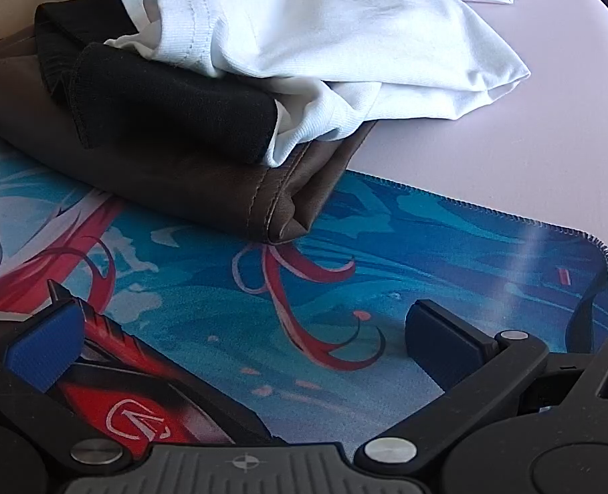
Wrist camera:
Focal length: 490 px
Determine whether the mat at (427, 251) is positioned at a distance of less than 0.1 m from the camera.
Answer: no
Tell me which of pixel (344, 265) and pixel (287, 349) sits nearer to the lens.
Answer: pixel (287, 349)
Estimate the distance from the camera to pixel (576, 117).
Answer: 0.278 m
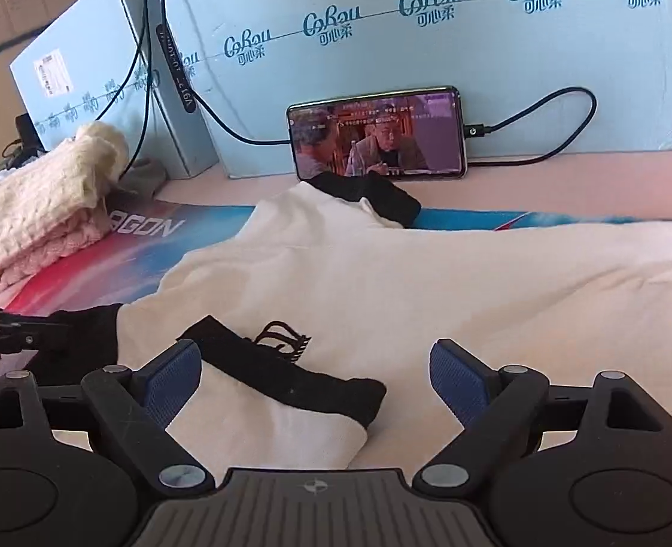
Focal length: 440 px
Determine whether the table at (566, 182) is positioned at a distance of less than 0.6 m from the camera.
Answer: yes
Tell me which of pixel (558, 223) and pixel (45, 224) sits nearer to the lens.
Answer: pixel (558, 223)
Estimate the distance from the camera to pixel (651, 72).
Answer: 0.265 m
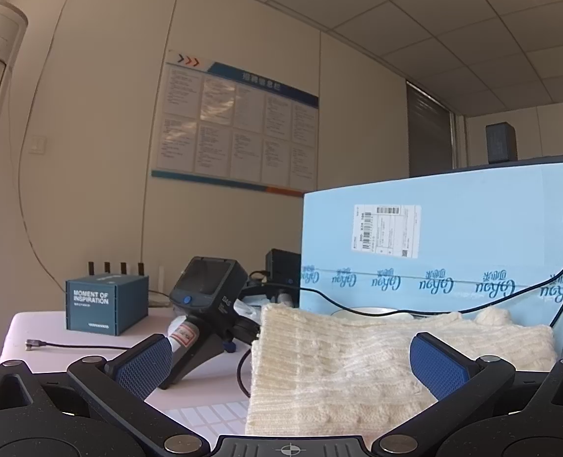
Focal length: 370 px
Determine whether the pale blue cardboard box at (462, 243) is positioned at a distance of less than 1 m from the camera.
Answer: yes
Tell me which of pixel (405, 88) and the white desk at (44, 327) sits nearer to the lens.
Answer: the white desk at (44, 327)
Estimate the distance from the camera to pixel (205, 190).
Answer: 2.091 m
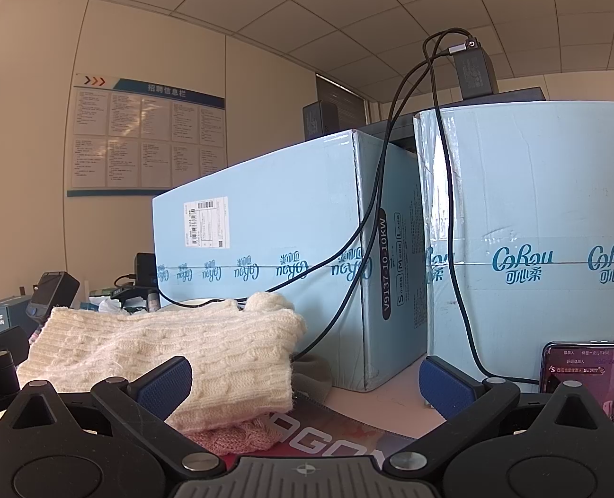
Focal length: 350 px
Determine whether the notice board at (144, 134) is positioned at a distance of less than 1 m from the camera.
Answer: no
Tell me which of pixel (546, 240) and pixel (577, 86) sits nearer to the lens.
Answer: pixel (546, 240)
Estimate the distance from the camera to pixel (182, 408).
Answer: 0.197 m
